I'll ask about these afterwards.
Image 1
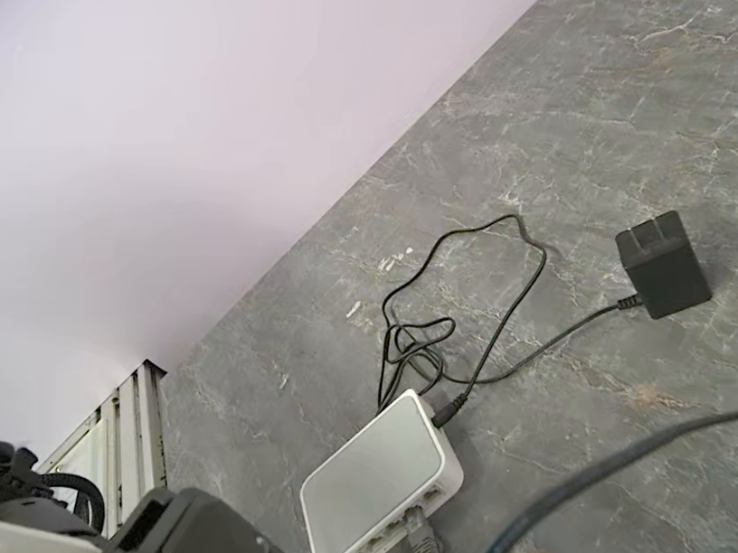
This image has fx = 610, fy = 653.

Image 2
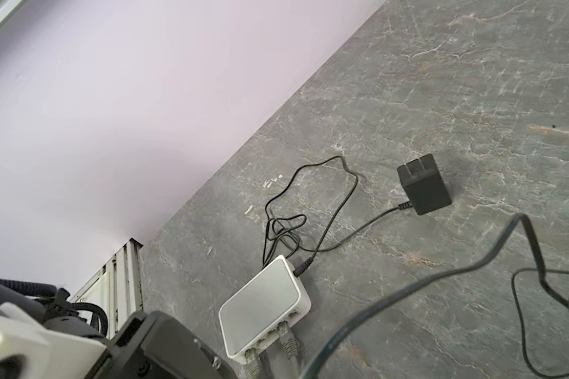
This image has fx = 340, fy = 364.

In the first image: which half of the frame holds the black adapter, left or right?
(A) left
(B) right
B
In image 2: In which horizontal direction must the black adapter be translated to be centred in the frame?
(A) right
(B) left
B
